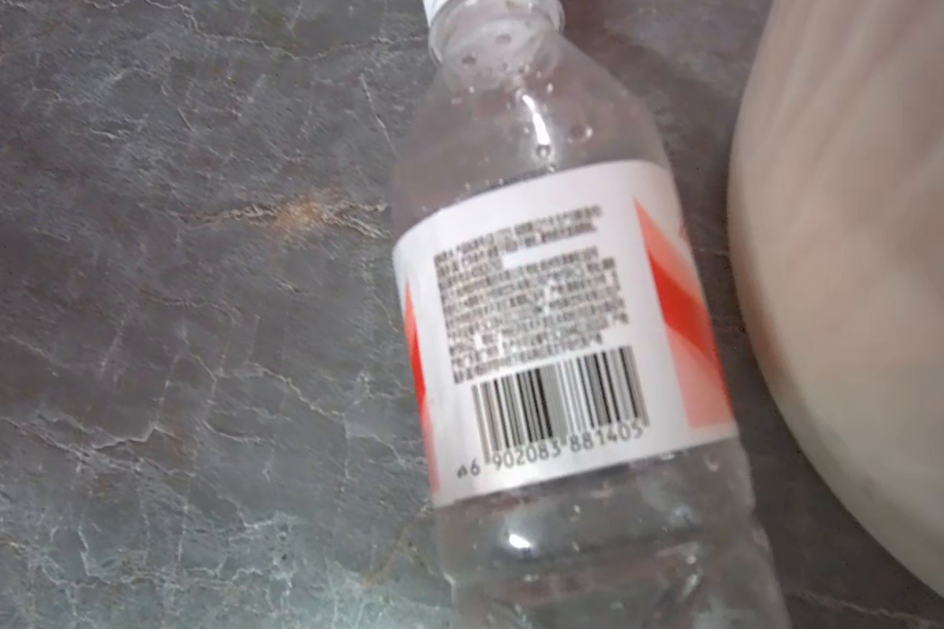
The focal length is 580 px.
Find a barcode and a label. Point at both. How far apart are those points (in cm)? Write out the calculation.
Barcode: pixel (580, 393), depth ≈ 9.7 cm
Label: pixel (552, 297), depth ≈ 10.1 cm
Gap in the image plane ≈ 1.6 cm
Depth gap = 10.1 − 9.7 = 0.4 cm
Distance = √(gap in the image plane² + depth gap²) = √(1.6² + 0.4²) = 1.6 cm
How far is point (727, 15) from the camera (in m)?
0.173
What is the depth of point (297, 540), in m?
0.161
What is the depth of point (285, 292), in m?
0.173
